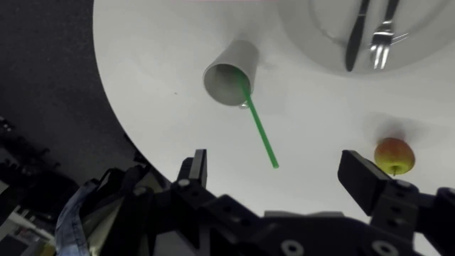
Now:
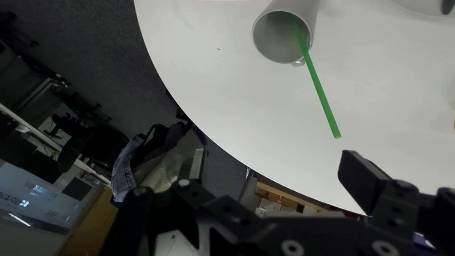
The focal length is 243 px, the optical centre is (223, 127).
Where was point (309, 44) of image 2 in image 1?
[250, 91]
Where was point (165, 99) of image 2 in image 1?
[123, 142]
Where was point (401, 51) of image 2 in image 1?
[325, 98]
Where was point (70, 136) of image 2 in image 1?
[7, 185]
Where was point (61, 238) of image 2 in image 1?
out of view
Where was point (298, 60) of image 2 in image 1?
[242, 104]
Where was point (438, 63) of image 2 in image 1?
[353, 107]
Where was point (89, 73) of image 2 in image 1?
[38, 116]
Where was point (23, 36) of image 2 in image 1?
out of view
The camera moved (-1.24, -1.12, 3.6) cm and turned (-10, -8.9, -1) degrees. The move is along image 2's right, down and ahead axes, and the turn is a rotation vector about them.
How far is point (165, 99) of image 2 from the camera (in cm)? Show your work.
Match in image 1: (123, 142)
Lens distortion: small
With the camera's turn undone = (123, 142) rotated by (10, 8.9, 1) degrees = (165, 98)
Parallax in y = 98 - 99 = -1 px, too small to triangulate
Depth: about 269.0 cm
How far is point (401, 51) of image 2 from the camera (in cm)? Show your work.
Match in image 1: (325, 98)
Lens distortion: small
With the camera's turn undone = (325, 98) rotated by (10, 8.9, 1) degrees = (379, 51)
Parallax in x = 379 - 401 = -22 px
Pixels from centre = 379 - 223 = 156 px
Depth = (focal length * move right - pixels from centre * move ahead) / parallax = (243 * (-1.24) - 156 * 3.6) / (-22) = (-301.32 - 561.6) / (-22) = -862.92 / (-22) = 39.2 cm
